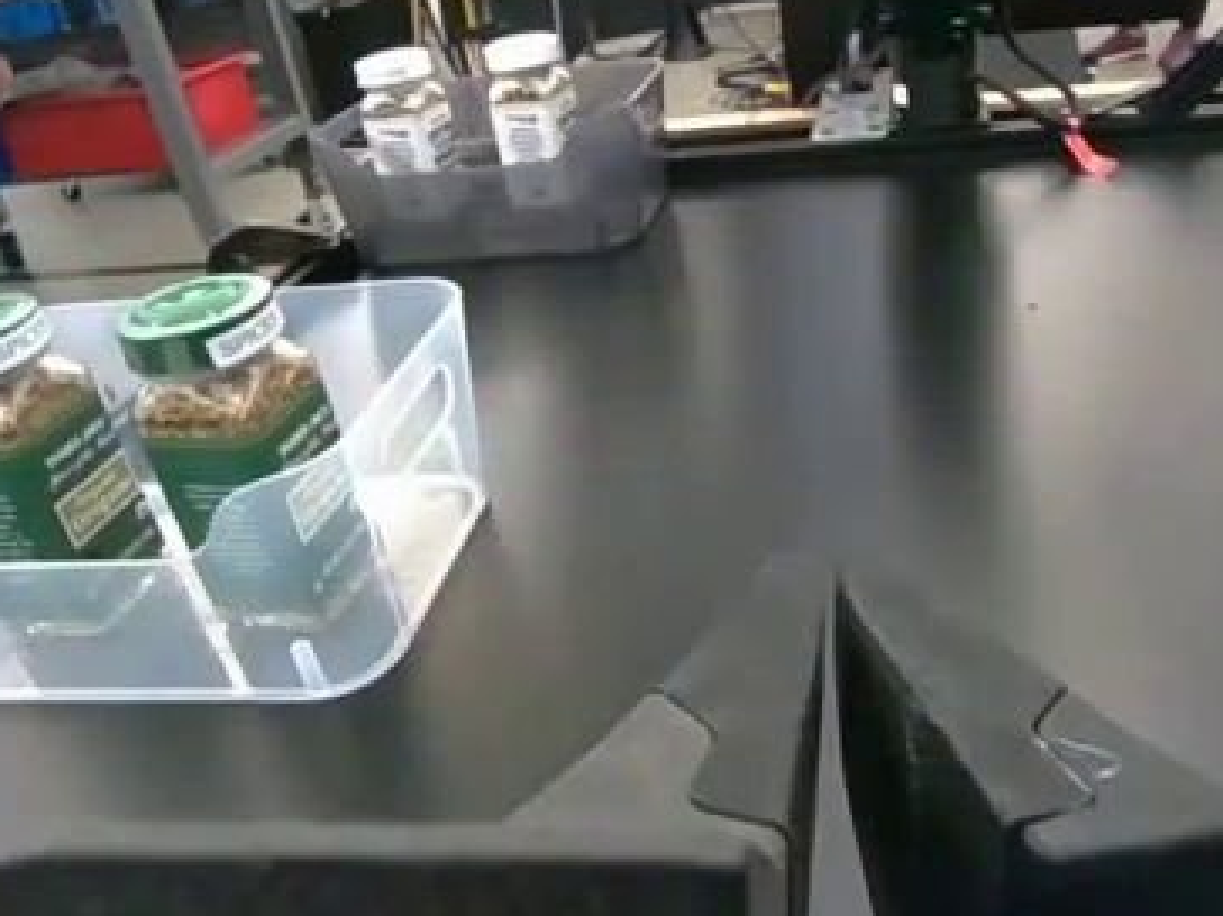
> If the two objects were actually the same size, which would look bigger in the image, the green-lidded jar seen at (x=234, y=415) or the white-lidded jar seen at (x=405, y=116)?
the green-lidded jar
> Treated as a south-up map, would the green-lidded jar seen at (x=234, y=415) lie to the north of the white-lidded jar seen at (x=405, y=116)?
yes
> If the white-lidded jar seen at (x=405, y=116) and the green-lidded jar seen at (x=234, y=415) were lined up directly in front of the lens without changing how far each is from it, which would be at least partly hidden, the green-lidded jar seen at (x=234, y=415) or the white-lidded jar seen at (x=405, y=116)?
the white-lidded jar
